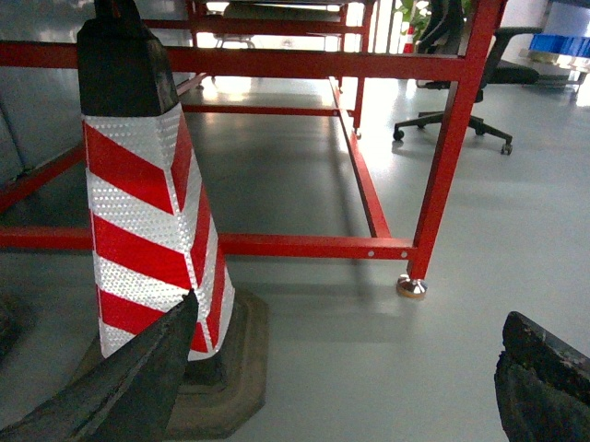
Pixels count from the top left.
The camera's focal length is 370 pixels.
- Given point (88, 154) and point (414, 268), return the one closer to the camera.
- Point (88, 154)
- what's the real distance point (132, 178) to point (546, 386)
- 51.3 cm
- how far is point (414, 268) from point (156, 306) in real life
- 60.5 cm
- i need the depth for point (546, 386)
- 7.7 cm
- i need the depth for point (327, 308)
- 90.3 cm
